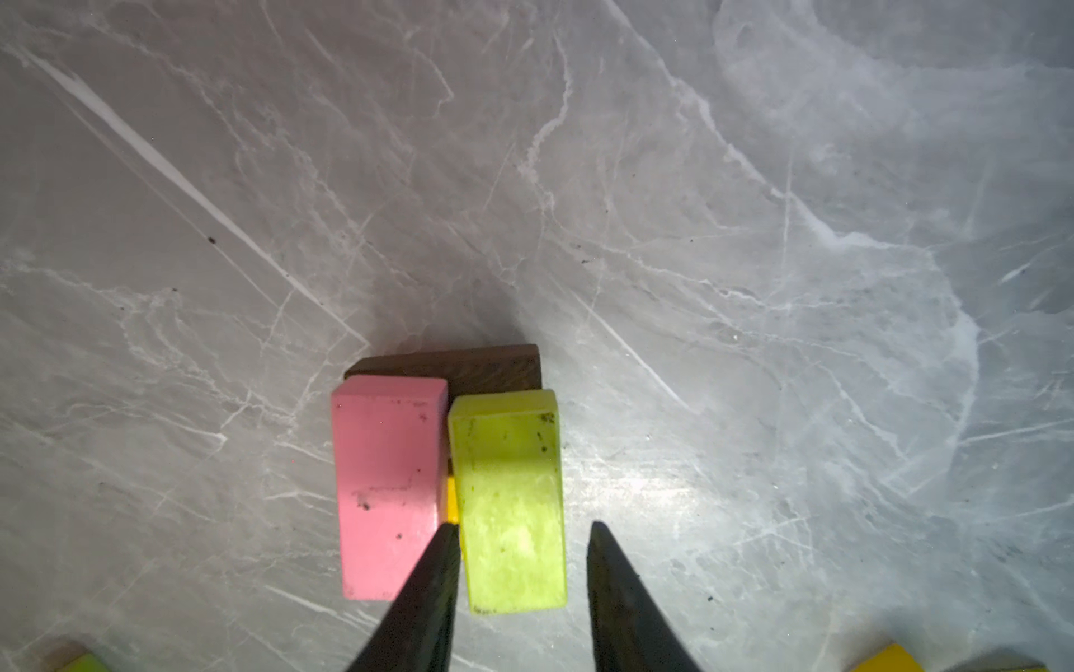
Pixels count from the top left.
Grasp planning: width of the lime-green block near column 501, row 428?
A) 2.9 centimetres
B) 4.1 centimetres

A

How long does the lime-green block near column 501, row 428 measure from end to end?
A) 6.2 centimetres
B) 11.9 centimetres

A

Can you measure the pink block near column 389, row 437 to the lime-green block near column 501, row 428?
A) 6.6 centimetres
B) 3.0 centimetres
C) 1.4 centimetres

B

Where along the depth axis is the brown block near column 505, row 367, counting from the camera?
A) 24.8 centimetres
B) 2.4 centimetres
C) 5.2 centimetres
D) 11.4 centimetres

D

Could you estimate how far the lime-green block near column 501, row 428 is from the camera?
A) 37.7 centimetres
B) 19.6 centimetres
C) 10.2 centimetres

C

